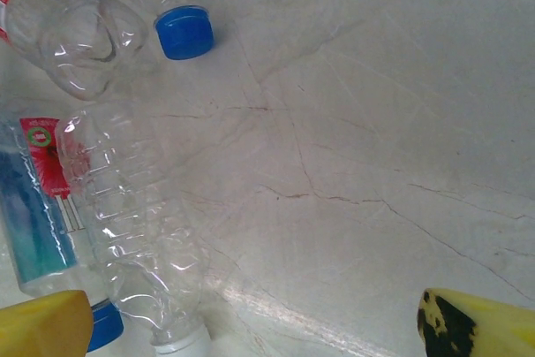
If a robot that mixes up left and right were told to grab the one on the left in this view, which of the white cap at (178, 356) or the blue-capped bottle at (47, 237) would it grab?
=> The white cap
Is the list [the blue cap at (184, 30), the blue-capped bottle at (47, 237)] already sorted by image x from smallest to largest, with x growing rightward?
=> No
